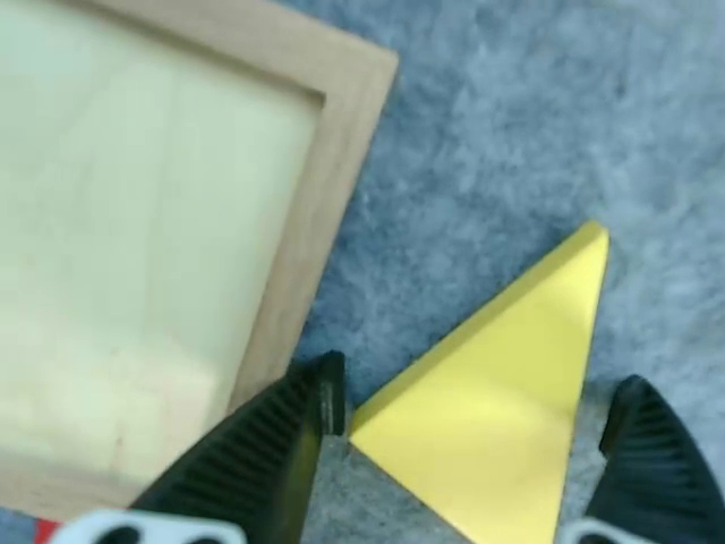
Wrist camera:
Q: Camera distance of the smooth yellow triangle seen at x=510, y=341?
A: 0.105 m
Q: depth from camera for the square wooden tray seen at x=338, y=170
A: 0.092 m
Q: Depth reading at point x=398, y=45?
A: 0.092 m
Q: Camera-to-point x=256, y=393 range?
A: 0.111 m
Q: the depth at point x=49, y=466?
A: 0.126 m
